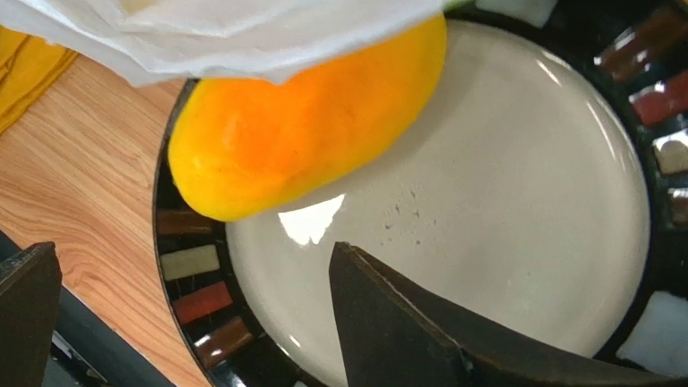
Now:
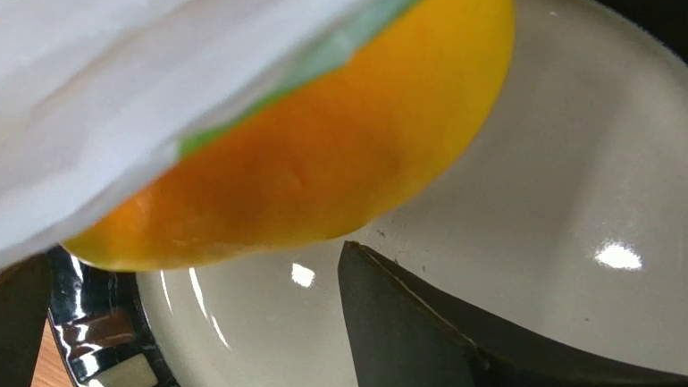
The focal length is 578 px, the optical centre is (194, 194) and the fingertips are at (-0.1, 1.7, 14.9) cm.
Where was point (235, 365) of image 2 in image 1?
[279, 269]
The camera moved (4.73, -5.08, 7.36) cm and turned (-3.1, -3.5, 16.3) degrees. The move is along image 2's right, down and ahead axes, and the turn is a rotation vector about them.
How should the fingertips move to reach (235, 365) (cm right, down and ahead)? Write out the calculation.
Match in image 1: (279, 269)
Lens distortion: small
With the camera's turn undone = (279, 269) rotated by (3.1, 3.5, -16.3) degrees = (328, 206)
Parallax in y = 206 - 365 = -159 px
Pixels from centre = 206 - 194 = 12 px
Depth = (focal length * move down - pixels from centre * move ahead) / parallax = (578 * (-5.08) - 12 * 7.36) / (-159) = (-2936.24 - 88.32) / (-159) = -3024.56 / (-159) = 19.0 cm
Right of the camera = (x - centre x) * depth / focal length = (235 - 194) * 19.0 / 578 = 1.3 cm
Down from the camera = (y - centre y) * depth / focal length = (365 - 194) * 19.0 / 578 = 5.6 cm
From the fingertips = (right, down, depth) - fingertips = (1.3, 5.6, 19.0) - (-0.1, 1.7, 14.9) = (1.4, 3.9, 4.1) cm
Between the fingers? no
